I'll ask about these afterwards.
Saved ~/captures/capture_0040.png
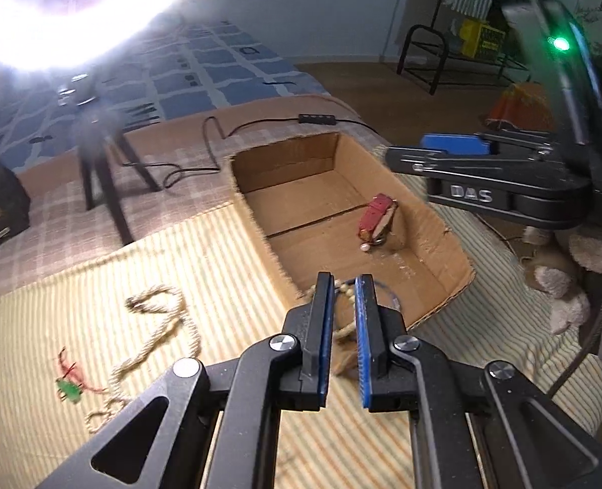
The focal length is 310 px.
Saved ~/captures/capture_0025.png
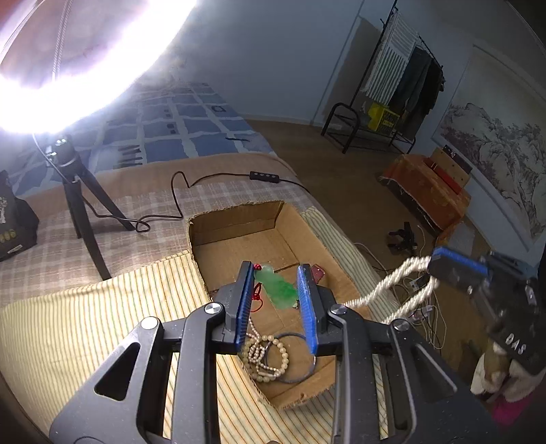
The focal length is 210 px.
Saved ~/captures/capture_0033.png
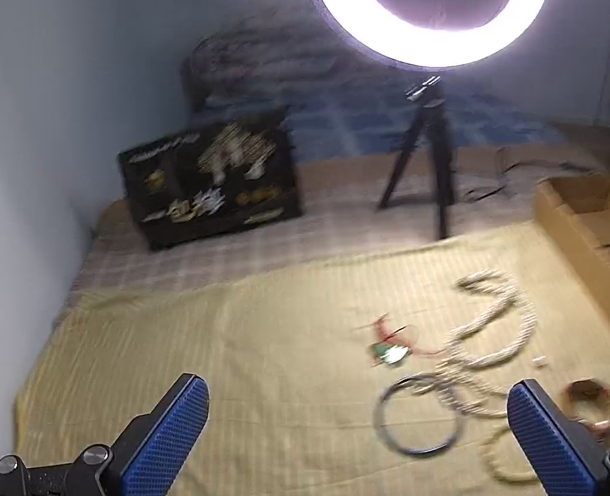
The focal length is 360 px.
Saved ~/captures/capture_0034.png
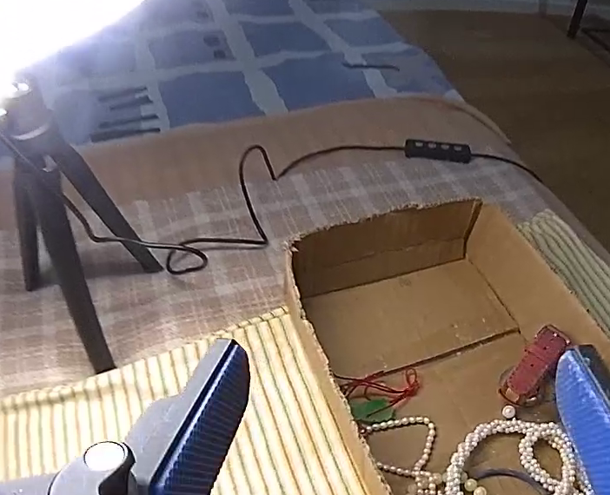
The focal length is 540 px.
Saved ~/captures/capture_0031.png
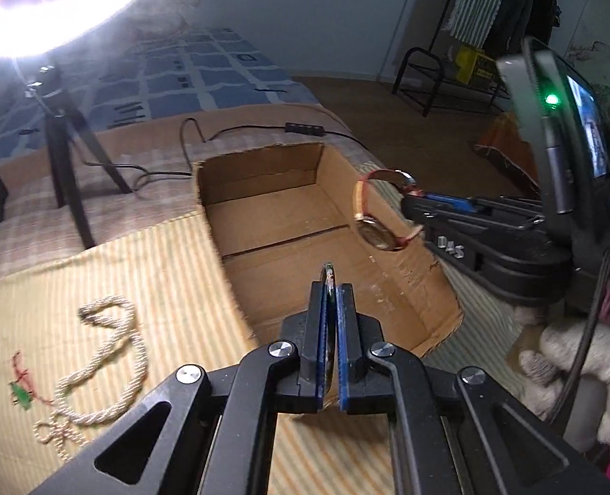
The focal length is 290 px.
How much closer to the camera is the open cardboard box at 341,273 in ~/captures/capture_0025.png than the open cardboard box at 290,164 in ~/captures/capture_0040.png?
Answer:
12.0 centimetres
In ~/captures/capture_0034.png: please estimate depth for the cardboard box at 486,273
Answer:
41.2 centimetres
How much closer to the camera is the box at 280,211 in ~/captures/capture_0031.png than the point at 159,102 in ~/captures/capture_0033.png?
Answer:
55.0 centimetres
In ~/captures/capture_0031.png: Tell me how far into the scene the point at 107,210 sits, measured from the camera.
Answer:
30.2 centimetres
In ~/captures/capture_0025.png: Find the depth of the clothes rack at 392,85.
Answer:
147.5 centimetres
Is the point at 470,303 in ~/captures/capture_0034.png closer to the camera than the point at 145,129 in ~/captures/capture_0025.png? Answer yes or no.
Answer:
yes
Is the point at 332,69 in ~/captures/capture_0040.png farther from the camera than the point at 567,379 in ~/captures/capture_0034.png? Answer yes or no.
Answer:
yes
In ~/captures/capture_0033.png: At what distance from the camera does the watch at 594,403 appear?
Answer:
22.5 centimetres
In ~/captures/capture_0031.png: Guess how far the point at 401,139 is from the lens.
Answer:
129.1 centimetres
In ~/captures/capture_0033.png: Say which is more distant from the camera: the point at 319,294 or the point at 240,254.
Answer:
the point at 240,254
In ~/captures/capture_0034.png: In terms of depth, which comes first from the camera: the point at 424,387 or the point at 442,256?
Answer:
the point at 424,387
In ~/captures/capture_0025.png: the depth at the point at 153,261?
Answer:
26.9 centimetres
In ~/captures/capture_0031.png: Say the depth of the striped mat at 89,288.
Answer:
23.5 centimetres
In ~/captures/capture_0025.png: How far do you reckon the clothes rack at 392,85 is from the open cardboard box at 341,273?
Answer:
205.6 centimetres
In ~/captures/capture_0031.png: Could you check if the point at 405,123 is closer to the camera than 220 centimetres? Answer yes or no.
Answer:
yes
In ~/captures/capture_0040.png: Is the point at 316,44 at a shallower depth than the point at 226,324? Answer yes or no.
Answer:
no
